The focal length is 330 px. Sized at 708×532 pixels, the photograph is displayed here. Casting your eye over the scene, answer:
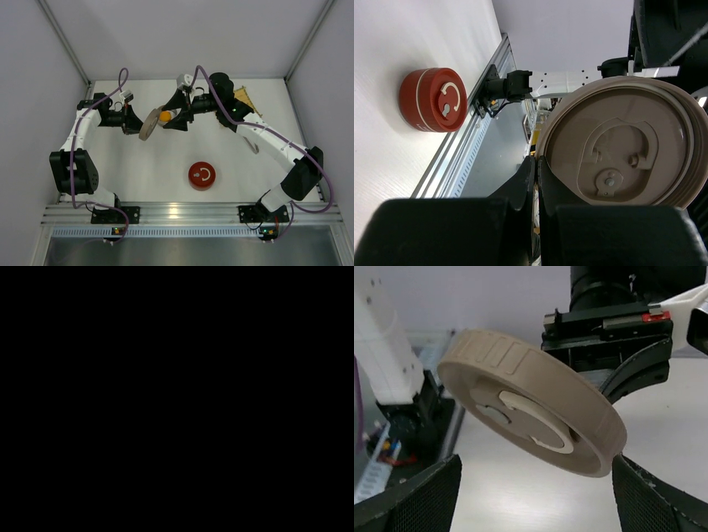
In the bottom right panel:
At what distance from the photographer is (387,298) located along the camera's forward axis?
386 mm

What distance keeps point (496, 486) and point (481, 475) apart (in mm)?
34

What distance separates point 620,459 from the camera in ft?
0.467

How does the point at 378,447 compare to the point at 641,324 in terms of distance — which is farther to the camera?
the point at 378,447

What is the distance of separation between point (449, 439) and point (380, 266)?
0.387m

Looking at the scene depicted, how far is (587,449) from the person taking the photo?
0.184m

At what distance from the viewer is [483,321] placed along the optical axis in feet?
2.474

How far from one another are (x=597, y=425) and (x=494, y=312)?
62.4cm

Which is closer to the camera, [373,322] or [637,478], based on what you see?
[637,478]

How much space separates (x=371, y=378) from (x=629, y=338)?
336 mm

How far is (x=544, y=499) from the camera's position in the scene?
1.619ft

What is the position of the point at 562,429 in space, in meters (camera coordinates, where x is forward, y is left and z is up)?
(0.170, -0.016, -0.016)

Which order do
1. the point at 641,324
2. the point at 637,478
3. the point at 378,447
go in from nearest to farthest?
the point at 637,478 → the point at 641,324 → the point at 378,447

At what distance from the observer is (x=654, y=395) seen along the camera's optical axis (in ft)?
1.992

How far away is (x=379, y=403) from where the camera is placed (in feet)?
1.525

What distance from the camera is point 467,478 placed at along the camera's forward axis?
1.740ft

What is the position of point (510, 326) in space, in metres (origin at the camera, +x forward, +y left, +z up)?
(0.755, 0.045, 0.161)

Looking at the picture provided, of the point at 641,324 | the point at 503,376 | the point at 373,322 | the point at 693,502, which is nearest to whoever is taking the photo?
the point at 693,502

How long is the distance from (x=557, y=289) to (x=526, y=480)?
0.383 meters

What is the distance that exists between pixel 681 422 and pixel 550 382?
0.489m

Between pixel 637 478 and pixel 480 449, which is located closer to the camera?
pixel 637 478

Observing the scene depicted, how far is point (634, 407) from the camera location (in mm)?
592

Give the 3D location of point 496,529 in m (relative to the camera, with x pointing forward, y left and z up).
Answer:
(0.471, 0.050, -0.190)
